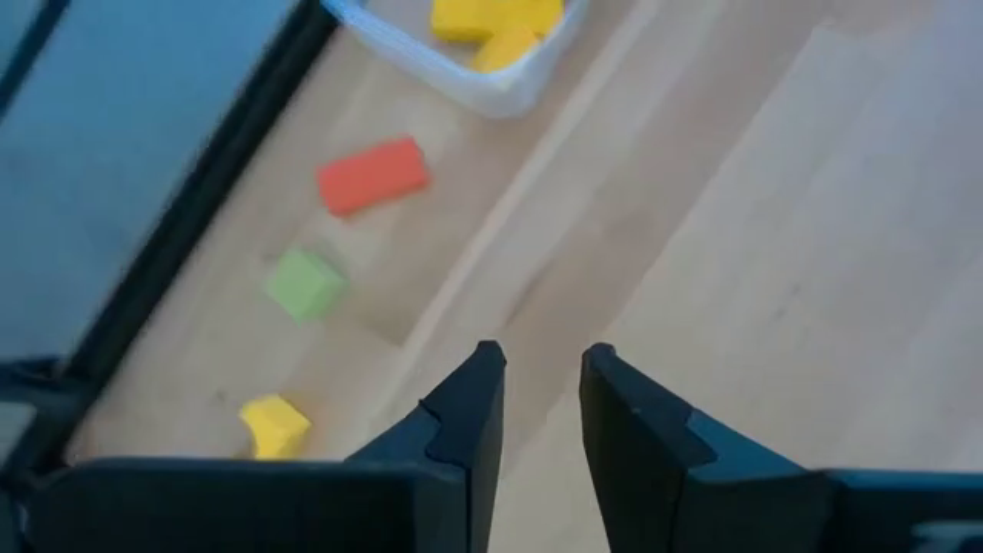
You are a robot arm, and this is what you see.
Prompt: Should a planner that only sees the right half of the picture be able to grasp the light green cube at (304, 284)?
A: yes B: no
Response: B

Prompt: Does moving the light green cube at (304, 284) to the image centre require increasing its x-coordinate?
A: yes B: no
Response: A

